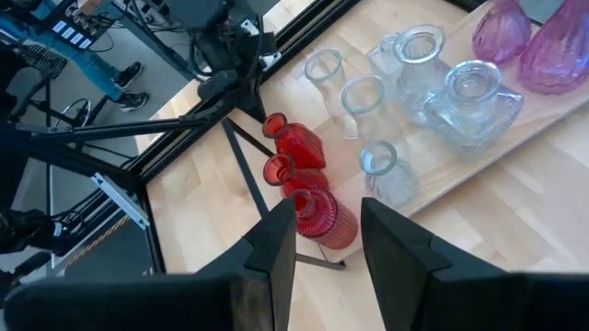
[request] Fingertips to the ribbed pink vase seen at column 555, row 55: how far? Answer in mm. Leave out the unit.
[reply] 381
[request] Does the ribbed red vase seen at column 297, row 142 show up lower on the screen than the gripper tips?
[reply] no
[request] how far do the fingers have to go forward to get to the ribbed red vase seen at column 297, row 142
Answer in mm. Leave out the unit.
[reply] 296
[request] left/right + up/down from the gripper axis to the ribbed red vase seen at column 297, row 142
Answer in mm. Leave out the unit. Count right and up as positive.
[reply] -6, -59
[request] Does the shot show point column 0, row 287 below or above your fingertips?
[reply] below
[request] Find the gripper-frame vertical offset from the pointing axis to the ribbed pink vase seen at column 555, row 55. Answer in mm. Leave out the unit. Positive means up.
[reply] 53
